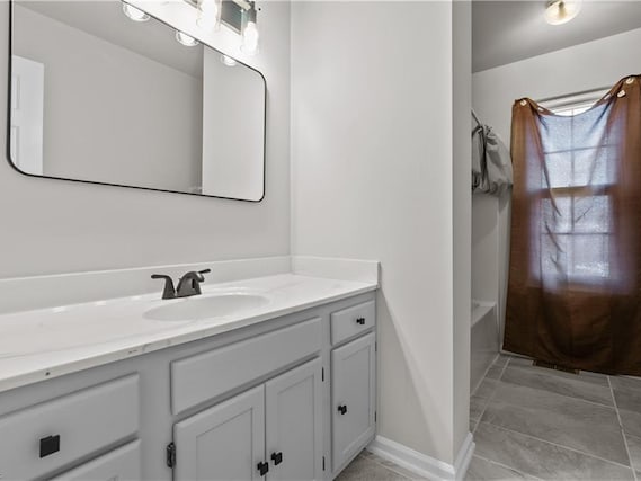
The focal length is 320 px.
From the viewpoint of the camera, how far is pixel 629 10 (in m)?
2.13

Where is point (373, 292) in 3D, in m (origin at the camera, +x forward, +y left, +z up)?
(1.51, -0.25, -0.24)

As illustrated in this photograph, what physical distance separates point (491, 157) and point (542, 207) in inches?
23.7

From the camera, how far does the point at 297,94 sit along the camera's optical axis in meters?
1.85

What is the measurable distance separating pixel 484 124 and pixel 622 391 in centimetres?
219

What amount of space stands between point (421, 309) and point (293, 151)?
1.13m

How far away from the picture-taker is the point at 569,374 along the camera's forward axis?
7.83ft

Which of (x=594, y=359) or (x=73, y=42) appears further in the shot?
(x=594, y=359)

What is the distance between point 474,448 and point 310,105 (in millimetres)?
1961

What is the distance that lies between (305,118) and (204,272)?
3.41 ft

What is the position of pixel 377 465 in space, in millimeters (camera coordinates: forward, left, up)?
(1448, -259, -1016)

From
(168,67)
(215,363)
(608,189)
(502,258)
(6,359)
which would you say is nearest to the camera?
(6,359)

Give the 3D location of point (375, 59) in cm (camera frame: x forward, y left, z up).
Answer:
(153, -26, 86)

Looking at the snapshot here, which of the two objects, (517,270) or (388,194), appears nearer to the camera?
(388,194)

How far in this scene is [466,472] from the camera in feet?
4.63

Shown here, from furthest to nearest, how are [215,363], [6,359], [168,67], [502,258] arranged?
[502,258], [168,67], [215,363], [6,359]

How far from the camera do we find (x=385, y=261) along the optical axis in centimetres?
150

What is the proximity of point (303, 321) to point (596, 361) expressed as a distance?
2581 mm

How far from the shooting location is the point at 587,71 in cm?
249

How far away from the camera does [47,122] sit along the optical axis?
1.04m

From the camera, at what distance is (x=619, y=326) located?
2359 mm

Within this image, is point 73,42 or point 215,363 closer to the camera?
point 215,363

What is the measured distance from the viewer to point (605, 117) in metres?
2.38
